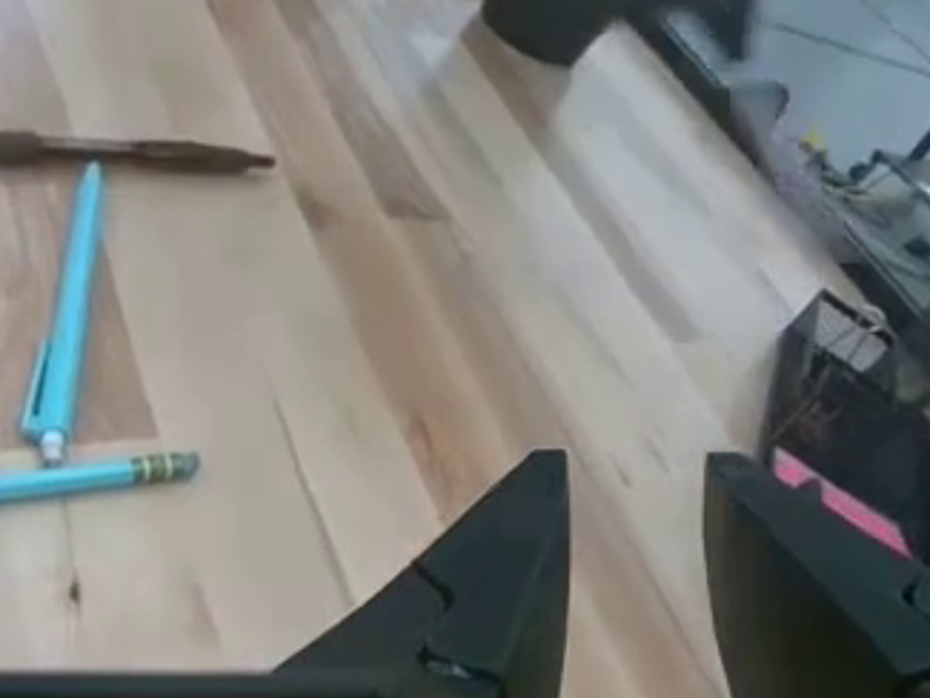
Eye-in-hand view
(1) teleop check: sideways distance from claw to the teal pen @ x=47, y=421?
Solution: left 6 in
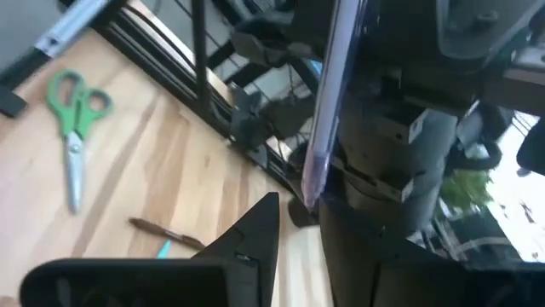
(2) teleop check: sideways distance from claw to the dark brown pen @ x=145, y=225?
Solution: left 7 in
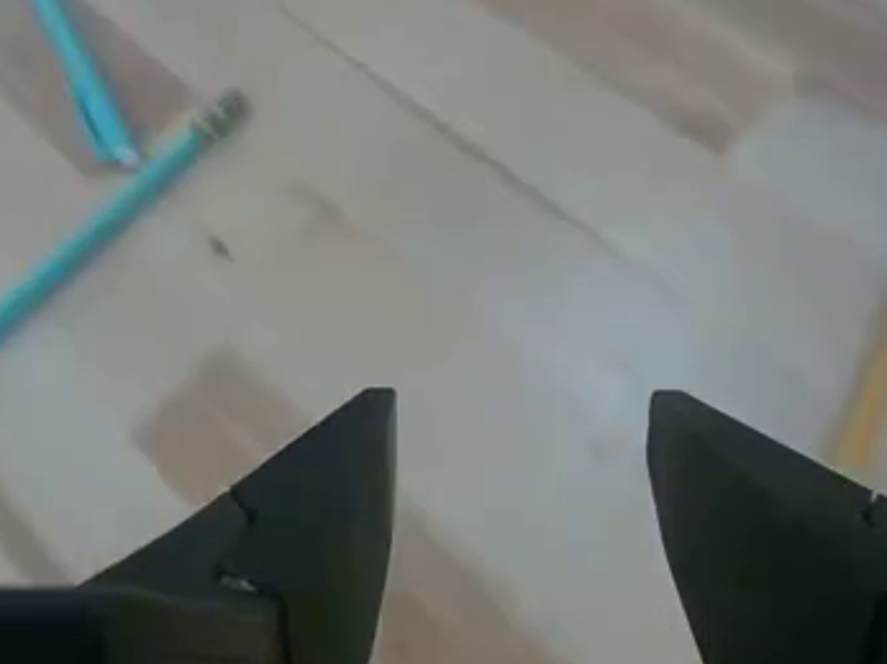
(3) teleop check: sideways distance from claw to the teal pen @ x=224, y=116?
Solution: left 3 in
